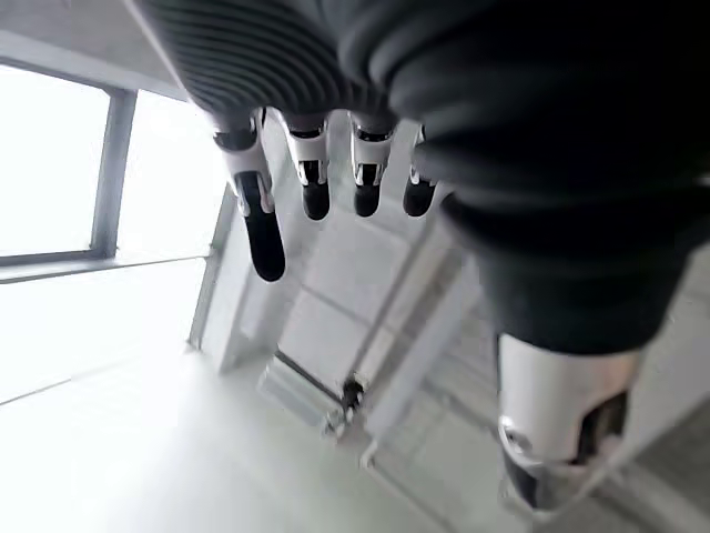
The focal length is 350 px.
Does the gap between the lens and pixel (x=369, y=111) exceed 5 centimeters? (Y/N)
Y
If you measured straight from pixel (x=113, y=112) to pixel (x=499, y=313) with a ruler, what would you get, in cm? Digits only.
238.4
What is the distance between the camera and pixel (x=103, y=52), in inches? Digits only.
57.7
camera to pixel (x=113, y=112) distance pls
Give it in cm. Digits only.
181.8
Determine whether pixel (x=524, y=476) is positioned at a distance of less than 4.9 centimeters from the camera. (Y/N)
N
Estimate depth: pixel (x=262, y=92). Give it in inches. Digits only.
3.3
